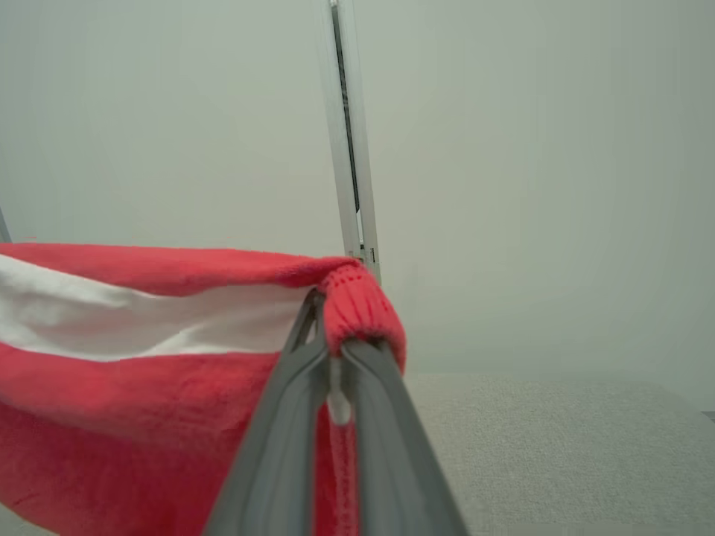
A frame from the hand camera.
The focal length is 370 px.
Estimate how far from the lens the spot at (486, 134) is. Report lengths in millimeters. 755 mm or so.
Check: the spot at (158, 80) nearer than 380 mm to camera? Nope
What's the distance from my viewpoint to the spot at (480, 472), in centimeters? 38.1 cm or so.
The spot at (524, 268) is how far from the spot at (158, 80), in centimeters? Looks like 91.7 cm.
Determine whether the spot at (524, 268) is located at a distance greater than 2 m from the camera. Nope
